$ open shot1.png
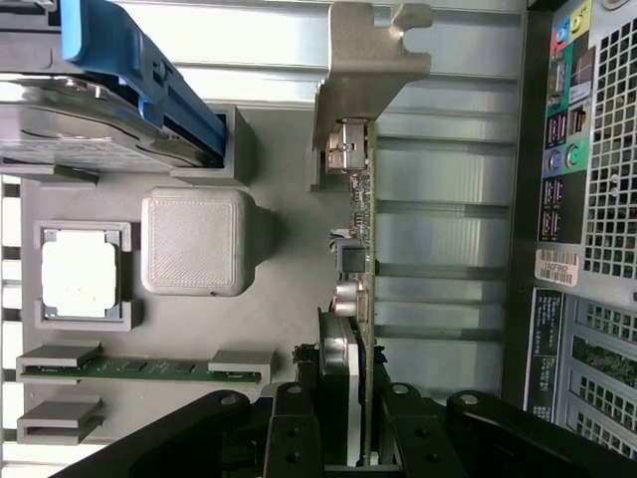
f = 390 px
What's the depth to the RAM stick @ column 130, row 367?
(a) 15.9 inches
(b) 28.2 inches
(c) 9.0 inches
c

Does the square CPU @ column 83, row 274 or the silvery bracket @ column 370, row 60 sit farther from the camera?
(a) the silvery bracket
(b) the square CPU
b

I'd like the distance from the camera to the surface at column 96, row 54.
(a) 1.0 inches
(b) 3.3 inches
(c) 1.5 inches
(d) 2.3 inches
b

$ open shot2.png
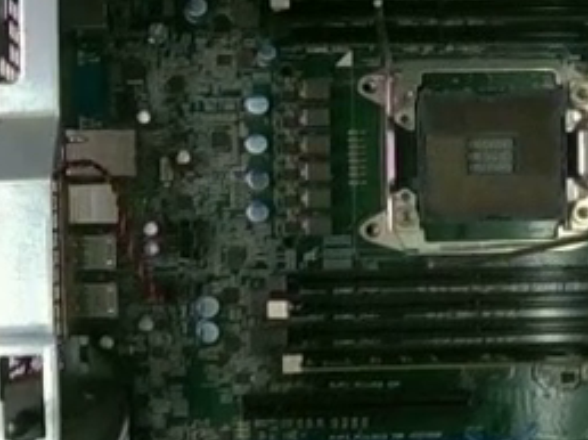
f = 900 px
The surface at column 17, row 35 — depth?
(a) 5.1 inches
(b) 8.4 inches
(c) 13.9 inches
b

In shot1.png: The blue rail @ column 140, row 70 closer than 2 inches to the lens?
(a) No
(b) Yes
a

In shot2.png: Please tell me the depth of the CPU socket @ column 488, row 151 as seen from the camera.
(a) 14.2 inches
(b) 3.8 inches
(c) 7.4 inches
a

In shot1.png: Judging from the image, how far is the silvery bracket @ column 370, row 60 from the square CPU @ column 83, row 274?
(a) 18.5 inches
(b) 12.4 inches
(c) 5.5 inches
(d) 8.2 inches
d

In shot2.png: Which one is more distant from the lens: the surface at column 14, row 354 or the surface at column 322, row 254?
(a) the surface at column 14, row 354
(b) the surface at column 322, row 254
b

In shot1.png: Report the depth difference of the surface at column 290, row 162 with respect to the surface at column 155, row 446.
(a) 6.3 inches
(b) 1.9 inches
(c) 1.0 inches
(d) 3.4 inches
a

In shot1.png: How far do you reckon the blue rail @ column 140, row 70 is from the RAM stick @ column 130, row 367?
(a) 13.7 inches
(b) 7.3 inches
b

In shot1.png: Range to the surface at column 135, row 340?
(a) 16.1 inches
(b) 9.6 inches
b

